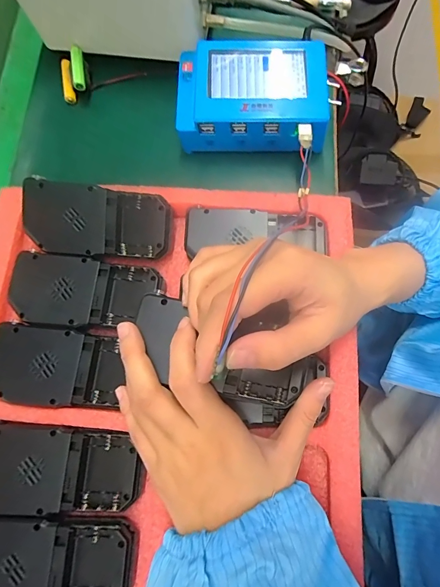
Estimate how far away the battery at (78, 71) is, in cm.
34.0
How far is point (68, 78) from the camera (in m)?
0.34
